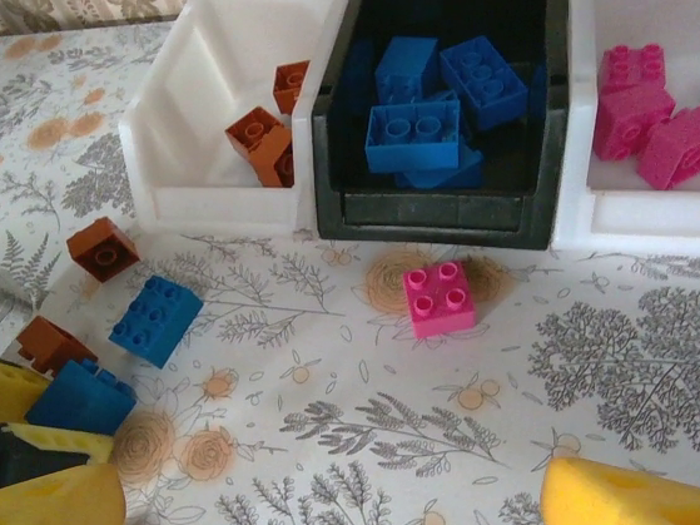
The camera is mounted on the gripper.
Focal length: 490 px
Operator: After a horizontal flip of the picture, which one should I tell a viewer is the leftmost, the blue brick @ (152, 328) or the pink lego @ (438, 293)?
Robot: The pink lego
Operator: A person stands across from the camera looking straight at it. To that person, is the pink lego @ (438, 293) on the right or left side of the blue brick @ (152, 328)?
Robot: Left
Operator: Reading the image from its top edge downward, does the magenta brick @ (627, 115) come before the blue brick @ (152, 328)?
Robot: Yes
